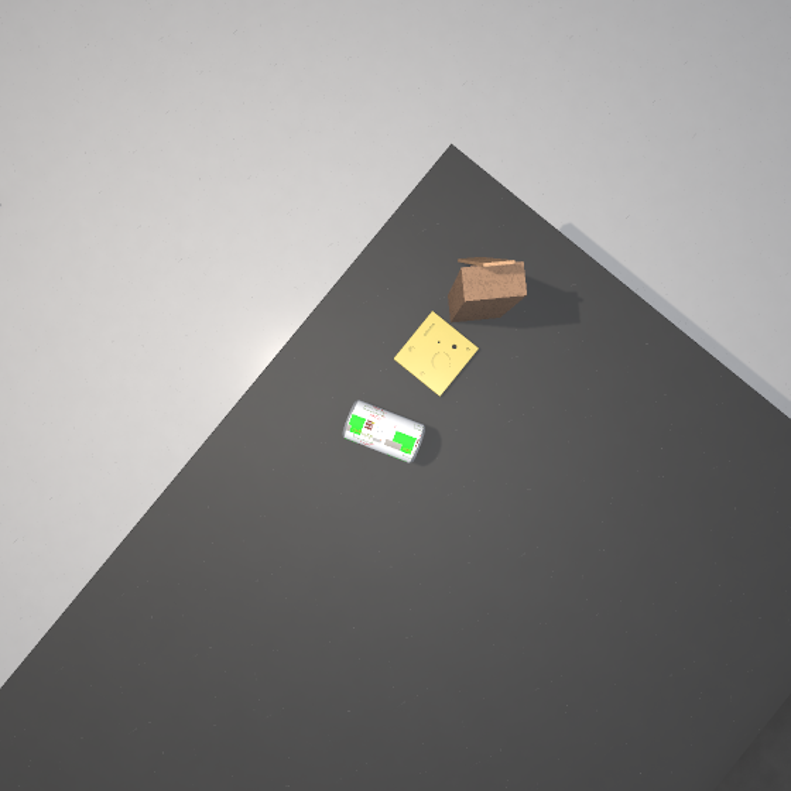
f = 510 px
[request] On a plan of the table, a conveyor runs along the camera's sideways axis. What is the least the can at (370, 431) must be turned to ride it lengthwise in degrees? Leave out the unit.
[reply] 21
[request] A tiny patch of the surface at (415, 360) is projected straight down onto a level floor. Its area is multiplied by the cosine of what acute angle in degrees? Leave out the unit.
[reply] 1
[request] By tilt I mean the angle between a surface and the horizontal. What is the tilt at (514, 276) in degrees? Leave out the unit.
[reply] 0
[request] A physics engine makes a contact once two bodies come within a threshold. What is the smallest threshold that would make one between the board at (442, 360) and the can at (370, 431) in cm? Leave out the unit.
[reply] 5.8
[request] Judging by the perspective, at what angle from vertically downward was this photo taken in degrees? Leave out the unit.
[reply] 1
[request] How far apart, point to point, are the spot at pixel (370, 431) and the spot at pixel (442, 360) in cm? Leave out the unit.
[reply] 17.6
